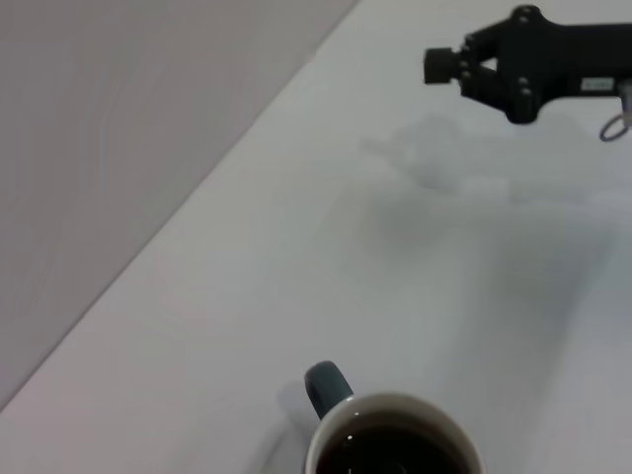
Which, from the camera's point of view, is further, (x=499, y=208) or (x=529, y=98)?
(x=499, y=208)

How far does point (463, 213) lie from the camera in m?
0.518

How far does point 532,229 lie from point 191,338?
0.291 m

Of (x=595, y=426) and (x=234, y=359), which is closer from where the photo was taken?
(x=595, y=426)

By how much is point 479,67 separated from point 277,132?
0.246 meters

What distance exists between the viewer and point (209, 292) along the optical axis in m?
0.489

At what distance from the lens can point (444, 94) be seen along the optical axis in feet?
2.013

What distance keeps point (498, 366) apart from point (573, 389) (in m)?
0.050

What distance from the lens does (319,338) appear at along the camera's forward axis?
0.455 m

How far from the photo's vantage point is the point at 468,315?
1.499ft

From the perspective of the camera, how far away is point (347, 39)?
0.685m

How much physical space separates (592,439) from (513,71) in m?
0.242

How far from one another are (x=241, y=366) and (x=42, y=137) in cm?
20.7

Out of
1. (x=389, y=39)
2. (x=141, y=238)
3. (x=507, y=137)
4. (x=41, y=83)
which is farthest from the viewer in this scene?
(x=389, y=39)

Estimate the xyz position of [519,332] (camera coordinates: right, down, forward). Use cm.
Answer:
(15.5, 6.8, 44.5)

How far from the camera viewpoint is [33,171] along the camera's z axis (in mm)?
385

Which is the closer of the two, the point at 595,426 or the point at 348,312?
the point at 595,426

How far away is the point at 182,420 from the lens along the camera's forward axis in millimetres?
421

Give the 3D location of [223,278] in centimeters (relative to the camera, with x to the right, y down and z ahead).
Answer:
(-7.1, 3.3, 49.6)

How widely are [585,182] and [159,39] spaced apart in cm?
37.2

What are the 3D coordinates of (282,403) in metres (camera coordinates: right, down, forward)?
(-0.019, 0.115, 0.424)

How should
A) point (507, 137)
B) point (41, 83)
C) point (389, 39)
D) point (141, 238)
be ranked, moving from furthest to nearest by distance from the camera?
point (389, 39)
point (507, 137)
point (141, 238)
point (41, 83)

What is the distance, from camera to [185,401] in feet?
1.412
